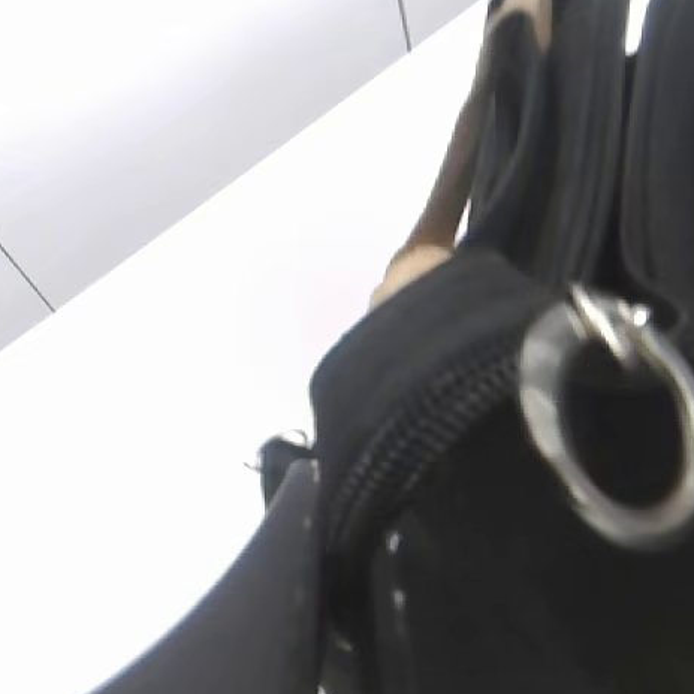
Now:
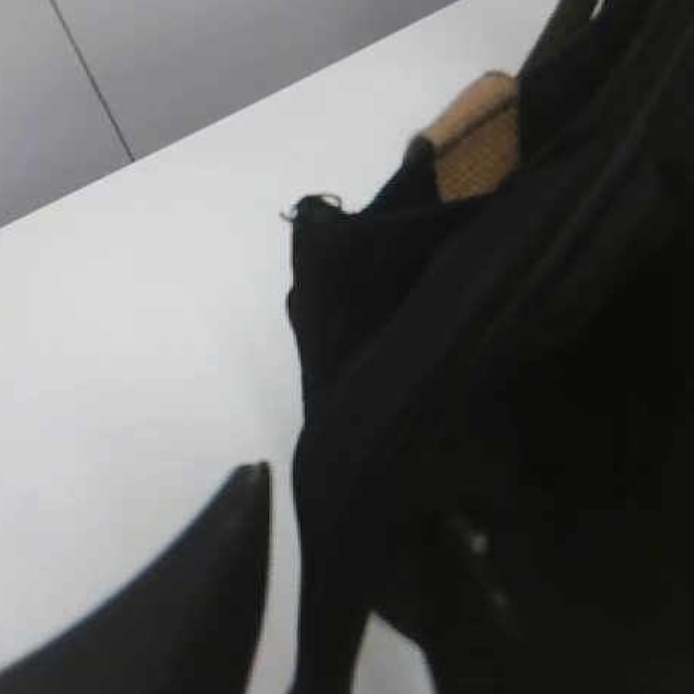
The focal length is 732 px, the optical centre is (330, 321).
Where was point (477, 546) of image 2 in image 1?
on the gripper
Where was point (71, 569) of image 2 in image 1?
out of view
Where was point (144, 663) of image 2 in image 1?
on the gripper
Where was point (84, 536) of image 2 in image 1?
out of view
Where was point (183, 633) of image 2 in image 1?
on the gripper
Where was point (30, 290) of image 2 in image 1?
out of view
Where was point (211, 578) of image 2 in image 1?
on the gripper
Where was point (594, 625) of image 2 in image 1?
on the gripper
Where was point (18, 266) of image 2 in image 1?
out of view
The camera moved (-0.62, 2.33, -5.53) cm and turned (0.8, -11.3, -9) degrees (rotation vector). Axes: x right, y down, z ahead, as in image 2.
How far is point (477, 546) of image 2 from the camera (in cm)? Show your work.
Match in image 1: it moves with the camera, so can't triangulate
Depth by eye ≈ 9.0 cm
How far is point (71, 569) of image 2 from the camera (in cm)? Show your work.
Match in image 1: out of view, so can't triangulate
Depth by eye ≈ 31.9 cm
